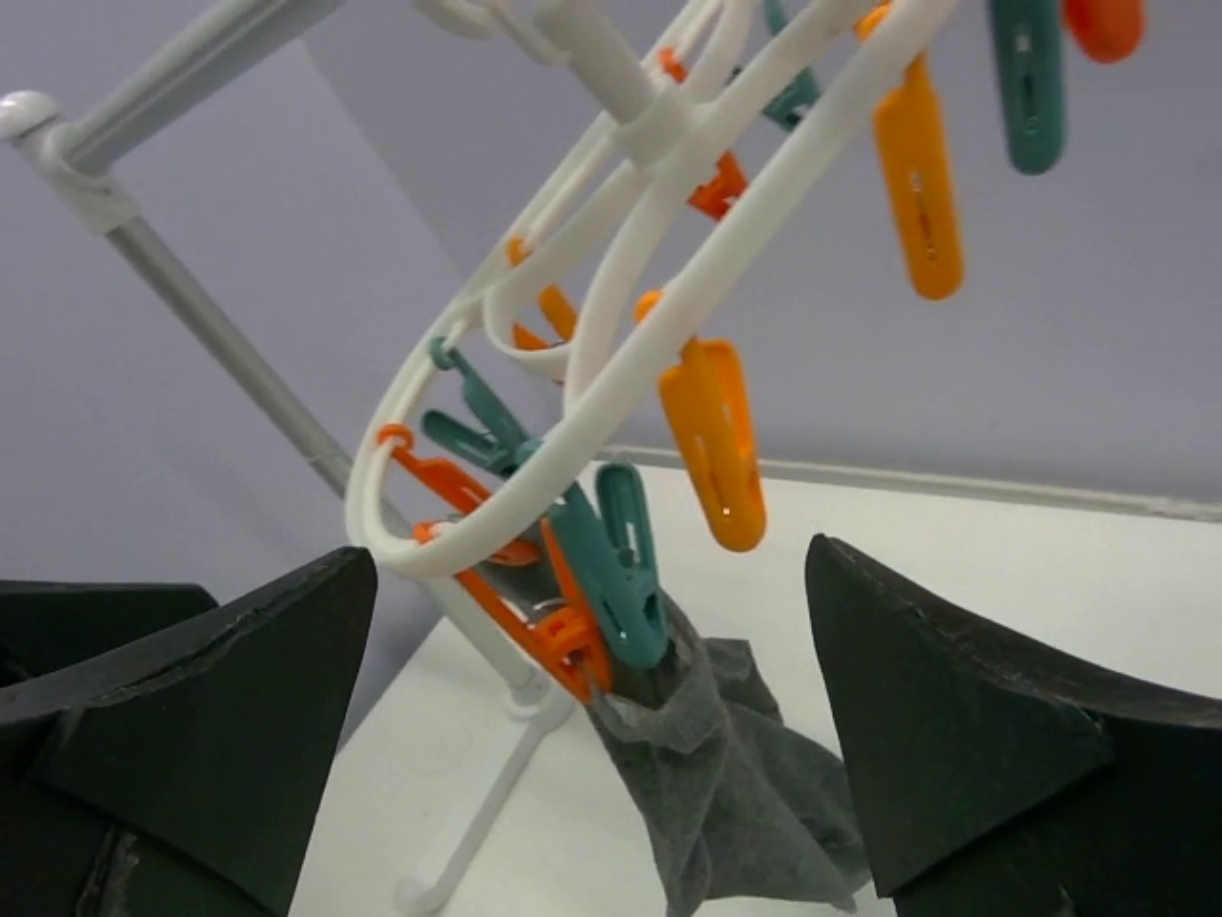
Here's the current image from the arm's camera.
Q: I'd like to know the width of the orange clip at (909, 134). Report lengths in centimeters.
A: 1.5 cm
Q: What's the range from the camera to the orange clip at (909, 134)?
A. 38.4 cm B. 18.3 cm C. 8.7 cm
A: B.
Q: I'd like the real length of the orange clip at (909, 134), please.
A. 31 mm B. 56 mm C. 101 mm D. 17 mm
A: B.
